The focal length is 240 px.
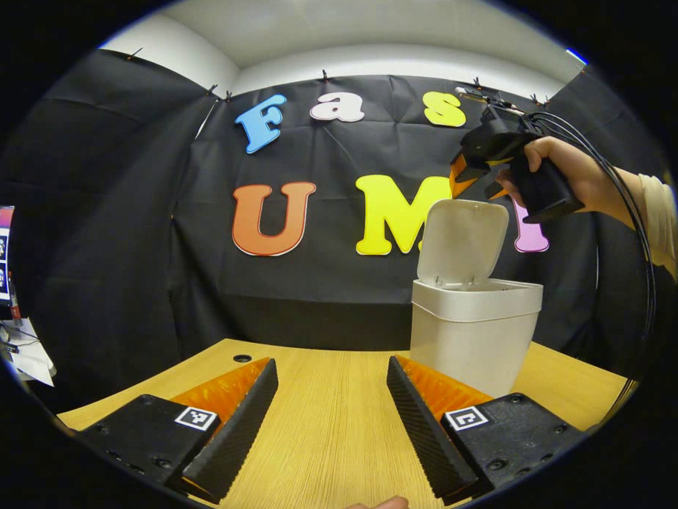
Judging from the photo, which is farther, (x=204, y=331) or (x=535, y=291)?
(x=204, y=331)

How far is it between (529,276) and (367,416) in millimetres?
796

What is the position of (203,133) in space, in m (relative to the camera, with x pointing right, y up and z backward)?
(-0.707, 0.729, -0.931)

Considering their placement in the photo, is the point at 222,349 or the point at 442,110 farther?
the point at 442,110

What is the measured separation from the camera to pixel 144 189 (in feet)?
2.268

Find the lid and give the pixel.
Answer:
[462, 243]

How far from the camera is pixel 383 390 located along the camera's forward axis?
43.0cm

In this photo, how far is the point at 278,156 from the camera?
34.79 inches

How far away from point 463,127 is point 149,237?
1408 mm

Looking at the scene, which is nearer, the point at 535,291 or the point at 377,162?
the point at 535,291

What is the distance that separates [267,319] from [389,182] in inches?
27.85

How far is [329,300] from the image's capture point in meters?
0.769

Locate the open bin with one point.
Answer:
(474, 339)

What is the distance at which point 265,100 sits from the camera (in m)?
0.951

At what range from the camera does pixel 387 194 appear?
79.3cm

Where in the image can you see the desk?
[326, 435]

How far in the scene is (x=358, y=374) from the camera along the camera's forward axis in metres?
0.510

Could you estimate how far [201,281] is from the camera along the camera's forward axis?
0.836 m

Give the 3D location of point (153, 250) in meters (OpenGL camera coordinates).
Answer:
(-0.758, 0.030, -0.743)

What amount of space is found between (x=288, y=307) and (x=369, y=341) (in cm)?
30.8
